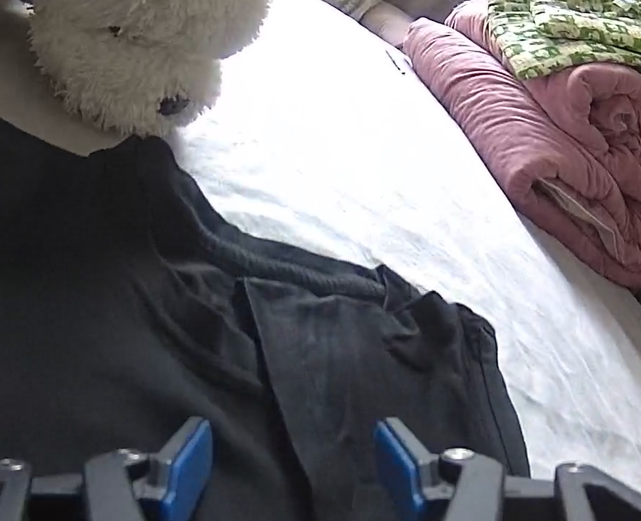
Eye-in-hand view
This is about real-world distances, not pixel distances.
Measure how far the spot at (x=431, y=100) and the spot at (x=402, y=199) are from each other. Tell me briefly.
Straight line: 60.1 centimetres.
In terms of distance to the camera, which is greater: the spot at (x=431, y=100) or the spot at (x=129, y=176)? Tell me briefly.
The spot at (x=431, y=100).
How much distance separates the camera from the spot at (x=371, y=178)? Tell me briefly.
It's roughly 43.2 centimetres from the lens.
